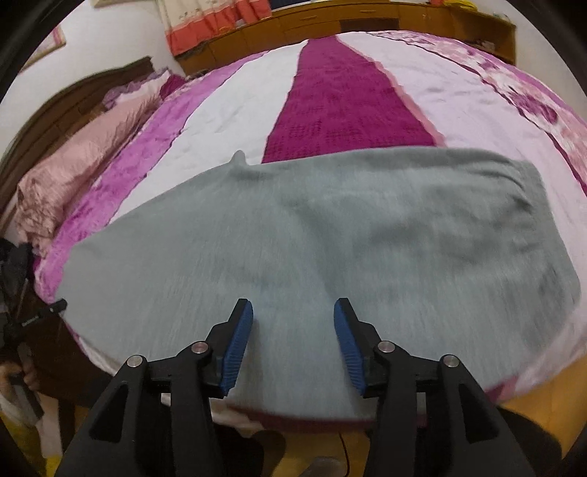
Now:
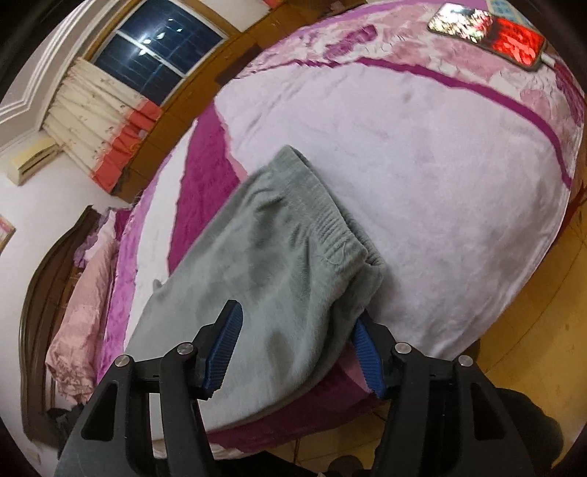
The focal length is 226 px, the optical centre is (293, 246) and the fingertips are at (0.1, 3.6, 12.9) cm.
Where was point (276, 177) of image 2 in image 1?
[527, 184]
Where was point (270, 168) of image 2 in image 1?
[520, 170]
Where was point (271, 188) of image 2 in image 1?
[523, 188]
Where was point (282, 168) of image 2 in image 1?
[533, 182]
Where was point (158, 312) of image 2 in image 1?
[235, 189]
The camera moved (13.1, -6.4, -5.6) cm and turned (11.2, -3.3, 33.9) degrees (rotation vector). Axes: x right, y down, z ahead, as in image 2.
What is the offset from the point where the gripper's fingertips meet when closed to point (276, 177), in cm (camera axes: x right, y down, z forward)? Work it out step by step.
Same point in image 1: (527, 184)
Lens distortion: too large to triangulate
Depth by eye: about 15.0 cm
Right of the camera = (x - centre x) * depth / focal length = (276 - 293) * 15.0 / 226 = -1.1 cm
Down from the camera = (y - centre y) * depth / focal length = (177 - 246) * 15.0 / 226 = -4.6 cm
Offset = (right, down, depth) - fingertips = (-1.1, -4.6, 15.0) - (0.1, 3.6, 12.9) = (-1.2, -8.2, 2.1) cm
Between the fingers? no
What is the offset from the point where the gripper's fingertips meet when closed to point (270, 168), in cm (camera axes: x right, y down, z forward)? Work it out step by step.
Same point in image 1: (520, 170)
Lens distortion: too large to triangulate
Depth by eye: about 15.6 cm
Right of the camera: about -1.7 cm
Down from the camera: about -5.6 cm
Offset = (right, down, depth) - fingertips = (-1.7, -5.6, 15.6) - (0.1, 3.6, 12.9) = (-1.8, -9.2, 2.7) cm
Between the fingers? no
